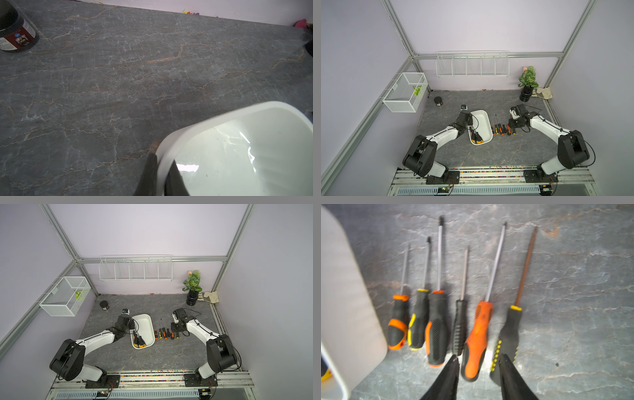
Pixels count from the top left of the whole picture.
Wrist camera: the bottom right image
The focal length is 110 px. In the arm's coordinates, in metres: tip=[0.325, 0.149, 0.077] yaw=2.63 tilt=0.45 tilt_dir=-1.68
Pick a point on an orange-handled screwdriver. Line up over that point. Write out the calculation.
Orange-handled screwdriver: pixel (478, 326)
Spot straight below the gripper: (485, 339)
Error right in the picture ≈ -0.009 m
Error up in the picture ≈ 0.017 m
Picture right, in the arm's axes = (cos(yaw), sin(yaw)) = (cos(2.63), sin(2.63)) = (-0.872, 0.490)
Picture up, in the arm's axes = (-sin(yaw), cos(yaw)) = (-0.490, -0.872)
Move = error right × picture right + error up × picture up = -0.009 × (-0.872, 0.490) + 0.017 × (-0.490, -0.872) = (0.000, -0.019) m
Target = tip + move = (0.325, 0.149) + (0.000, -0.019) = (0.325, 0.130) m
Distance to move = √(0.000² + (-0.019)²) = 0.019 m
Lined up to begin with (within 0.02 m)? 0.019 < 0.02, so yes
